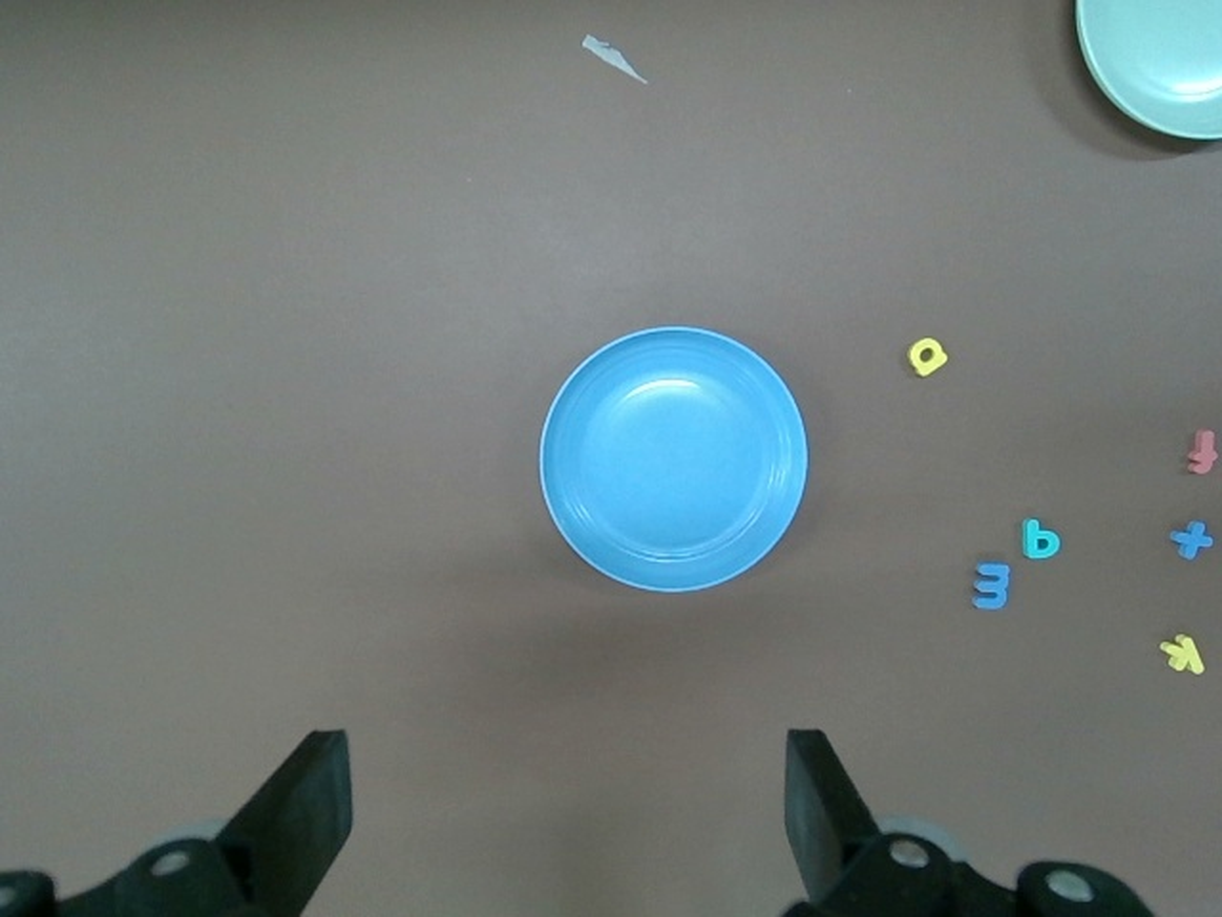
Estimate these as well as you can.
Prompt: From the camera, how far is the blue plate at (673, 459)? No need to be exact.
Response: 57 cm

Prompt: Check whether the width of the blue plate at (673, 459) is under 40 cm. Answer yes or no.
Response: yes

